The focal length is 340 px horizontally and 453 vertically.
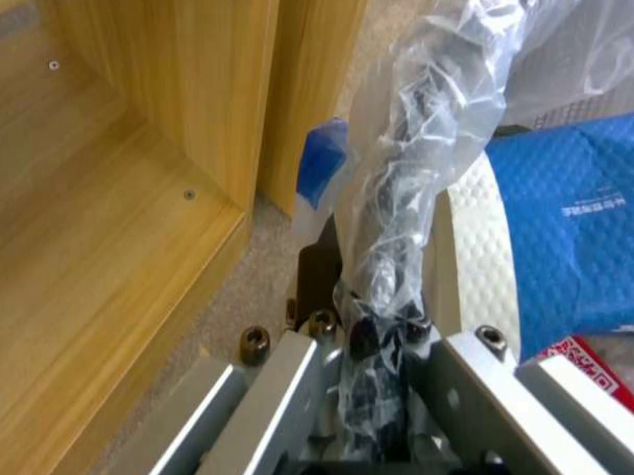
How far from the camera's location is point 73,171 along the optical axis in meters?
0.43

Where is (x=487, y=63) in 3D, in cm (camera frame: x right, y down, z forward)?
(5.6, -4.3, 11.2)

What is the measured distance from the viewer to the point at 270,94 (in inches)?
17.97

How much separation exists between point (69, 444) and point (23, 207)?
0.22 metres

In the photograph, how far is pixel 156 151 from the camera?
0.48m

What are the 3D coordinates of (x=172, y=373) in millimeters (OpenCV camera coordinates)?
(-196, 138, 456)

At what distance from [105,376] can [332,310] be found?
0.34 metres

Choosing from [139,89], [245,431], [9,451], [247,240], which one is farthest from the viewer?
[247,240]

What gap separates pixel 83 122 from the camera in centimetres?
46.0

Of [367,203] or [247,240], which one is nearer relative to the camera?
[367,203]

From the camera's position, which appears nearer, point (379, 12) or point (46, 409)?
point (46, 409)

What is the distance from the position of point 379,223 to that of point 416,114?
0.091ft

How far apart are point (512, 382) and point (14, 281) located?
0.46 m

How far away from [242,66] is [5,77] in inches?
14.61

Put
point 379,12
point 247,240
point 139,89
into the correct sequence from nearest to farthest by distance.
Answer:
point 139,89, point 247,240, point 379,12

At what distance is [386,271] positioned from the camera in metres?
0.10

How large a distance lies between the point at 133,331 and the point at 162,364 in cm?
8.6

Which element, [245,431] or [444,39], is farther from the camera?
[444,39]

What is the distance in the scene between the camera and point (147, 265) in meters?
0.41

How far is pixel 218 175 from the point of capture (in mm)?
469

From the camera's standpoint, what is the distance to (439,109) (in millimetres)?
107

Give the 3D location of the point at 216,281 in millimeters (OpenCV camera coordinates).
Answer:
(-149, 49, 502)

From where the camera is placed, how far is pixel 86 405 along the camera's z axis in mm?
338
